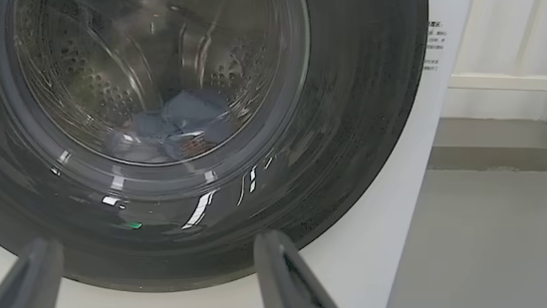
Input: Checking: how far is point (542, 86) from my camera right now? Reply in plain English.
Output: Measured from the camera, point (542, 86) is 58 in away.
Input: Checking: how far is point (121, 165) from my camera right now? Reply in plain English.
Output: Measured from the camera, point (121, 165) is 19 in away.
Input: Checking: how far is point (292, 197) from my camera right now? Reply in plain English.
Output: Measured from the camera, point (292, 197) is 19 in away.
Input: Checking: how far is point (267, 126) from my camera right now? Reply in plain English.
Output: Measured from the camera, point (267, 126) is 19 in away.
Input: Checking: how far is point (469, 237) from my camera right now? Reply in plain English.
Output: Measured from the camera, point (469, 237) is 43 in away.
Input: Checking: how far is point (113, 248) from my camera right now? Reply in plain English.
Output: Measured from the camera, point (113, 248) is 18 in away.
